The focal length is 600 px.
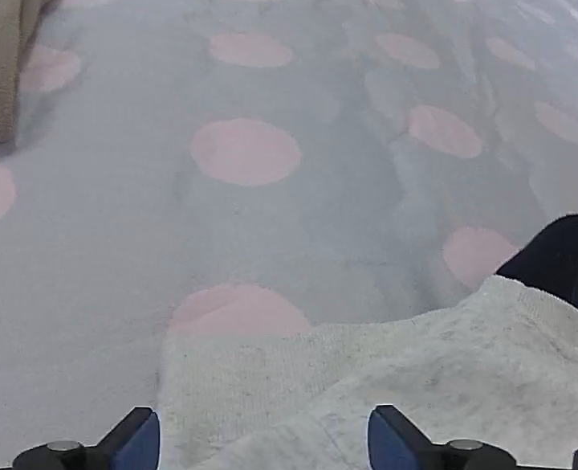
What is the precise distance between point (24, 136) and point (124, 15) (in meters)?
0.20

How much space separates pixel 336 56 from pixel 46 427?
42.2 centimetres

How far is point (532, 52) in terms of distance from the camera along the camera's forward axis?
72.0 cm

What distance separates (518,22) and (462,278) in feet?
1.98

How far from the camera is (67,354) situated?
0.25 metres

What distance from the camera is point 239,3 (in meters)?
0.57

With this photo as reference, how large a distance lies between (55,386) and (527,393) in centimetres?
20.1

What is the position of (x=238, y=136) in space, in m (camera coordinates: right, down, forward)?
(-0.034, -0.067, 0.404)

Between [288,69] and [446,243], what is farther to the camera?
[288,69]

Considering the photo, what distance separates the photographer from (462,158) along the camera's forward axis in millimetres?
467

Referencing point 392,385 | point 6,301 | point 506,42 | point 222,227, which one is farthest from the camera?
point 506,42

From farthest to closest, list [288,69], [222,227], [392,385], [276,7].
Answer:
[276,7]
[288,69]
[222,227]
[392,385]

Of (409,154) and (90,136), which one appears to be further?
(409,154)

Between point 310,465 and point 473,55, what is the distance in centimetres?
58.1

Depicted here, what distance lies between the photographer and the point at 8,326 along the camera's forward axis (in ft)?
0.83

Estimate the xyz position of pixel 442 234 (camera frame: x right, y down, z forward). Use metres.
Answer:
(0.102, -0.001, 0.388)

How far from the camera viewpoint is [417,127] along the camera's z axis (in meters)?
0.48

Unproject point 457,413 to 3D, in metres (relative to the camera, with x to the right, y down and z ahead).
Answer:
(0.064, 0.066, 0.212)

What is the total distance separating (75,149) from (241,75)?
0.17 meters

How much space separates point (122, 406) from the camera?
0.800 feet

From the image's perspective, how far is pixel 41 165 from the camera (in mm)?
336

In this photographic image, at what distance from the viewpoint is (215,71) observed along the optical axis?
18.16 inches

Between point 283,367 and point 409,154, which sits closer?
point 283,367
